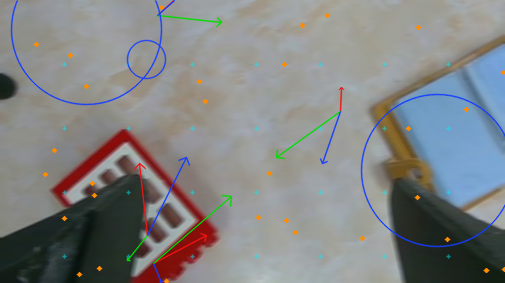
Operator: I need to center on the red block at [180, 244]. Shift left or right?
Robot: left
